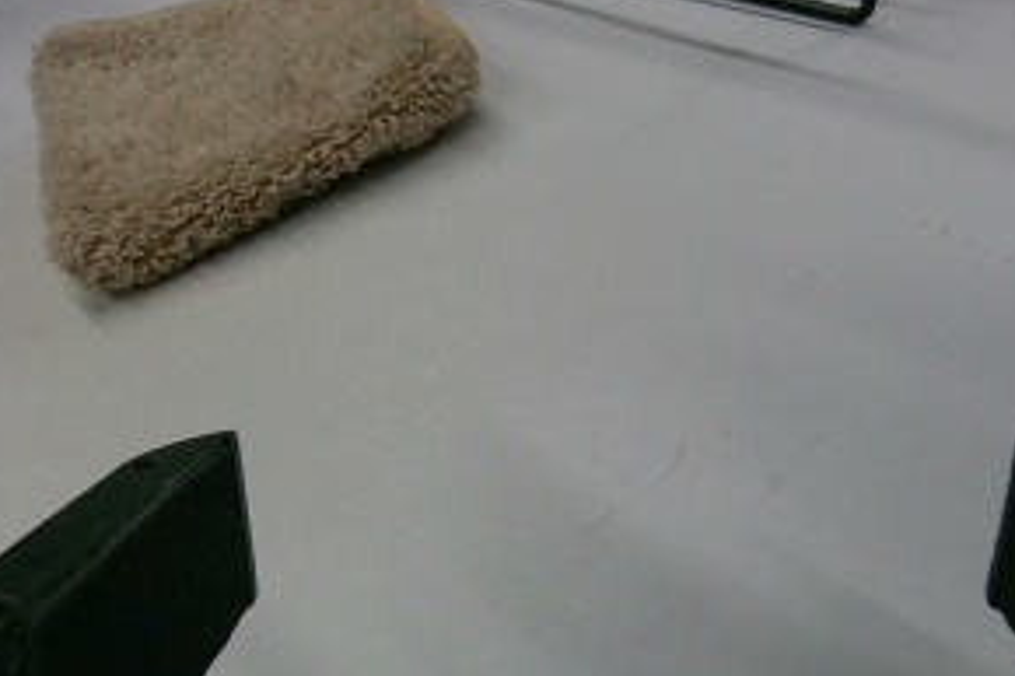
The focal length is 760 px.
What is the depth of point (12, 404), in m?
0.194
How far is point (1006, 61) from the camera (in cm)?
19.9
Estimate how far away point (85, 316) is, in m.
0.209
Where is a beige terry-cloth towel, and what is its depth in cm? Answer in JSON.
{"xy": [222, 99], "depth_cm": 23.0}
